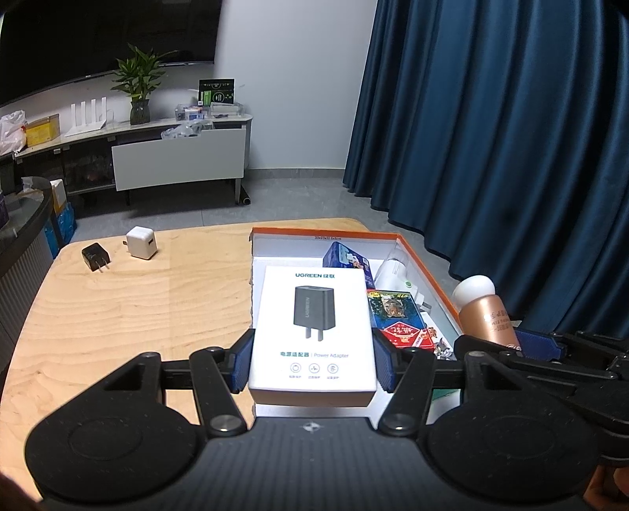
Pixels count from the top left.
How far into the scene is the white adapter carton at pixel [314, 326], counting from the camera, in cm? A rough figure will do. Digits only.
14
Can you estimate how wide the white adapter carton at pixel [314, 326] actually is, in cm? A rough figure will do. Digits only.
6
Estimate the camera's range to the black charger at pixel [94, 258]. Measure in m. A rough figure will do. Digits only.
0.35
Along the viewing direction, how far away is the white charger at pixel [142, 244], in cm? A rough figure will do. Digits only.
38
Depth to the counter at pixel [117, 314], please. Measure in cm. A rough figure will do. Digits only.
30
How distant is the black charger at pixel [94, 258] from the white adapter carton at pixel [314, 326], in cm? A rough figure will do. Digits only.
40
